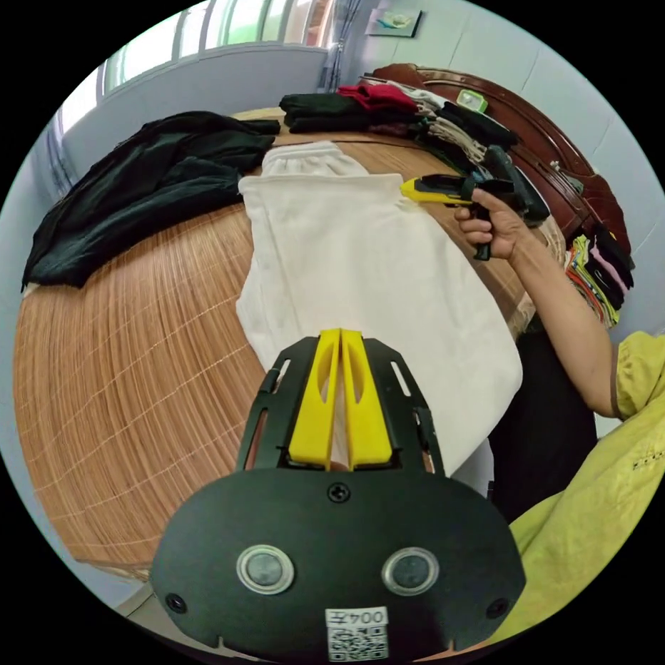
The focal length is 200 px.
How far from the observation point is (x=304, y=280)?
21.7 cm

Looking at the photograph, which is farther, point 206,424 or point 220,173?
point 220,173

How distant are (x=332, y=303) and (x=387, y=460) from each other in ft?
0.559

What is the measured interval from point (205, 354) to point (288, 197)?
0.255 metres

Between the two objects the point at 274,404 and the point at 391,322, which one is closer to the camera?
the point at 274,404

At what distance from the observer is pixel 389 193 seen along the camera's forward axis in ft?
1.088

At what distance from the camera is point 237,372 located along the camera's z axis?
0.207 m

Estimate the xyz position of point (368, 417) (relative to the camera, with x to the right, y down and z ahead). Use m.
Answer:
(0.014, 0.033, 0.073)

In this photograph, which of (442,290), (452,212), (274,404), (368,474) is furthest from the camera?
(452,212)

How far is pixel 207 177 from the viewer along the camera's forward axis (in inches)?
11.74

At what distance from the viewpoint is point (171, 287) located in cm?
23.8

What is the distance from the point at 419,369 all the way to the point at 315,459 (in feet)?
0.558

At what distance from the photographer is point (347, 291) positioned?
0.726ft

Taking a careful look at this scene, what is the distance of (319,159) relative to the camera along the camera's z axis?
0.331 metres

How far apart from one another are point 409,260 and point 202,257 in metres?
0.308

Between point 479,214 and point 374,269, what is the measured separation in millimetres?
228

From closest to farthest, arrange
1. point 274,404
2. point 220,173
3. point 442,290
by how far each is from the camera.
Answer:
point 274,404
point 442,290
point 220,173

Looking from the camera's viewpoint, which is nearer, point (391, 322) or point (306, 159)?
point (391, 322)

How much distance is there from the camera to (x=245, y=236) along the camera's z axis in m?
0.288

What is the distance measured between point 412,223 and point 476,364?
0.248 m

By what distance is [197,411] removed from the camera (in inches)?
7.21

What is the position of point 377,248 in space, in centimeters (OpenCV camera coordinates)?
(6.2, -11.7, 26.3)

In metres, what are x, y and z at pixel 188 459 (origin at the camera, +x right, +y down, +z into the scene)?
(-0.160, 0.138, 0.160)
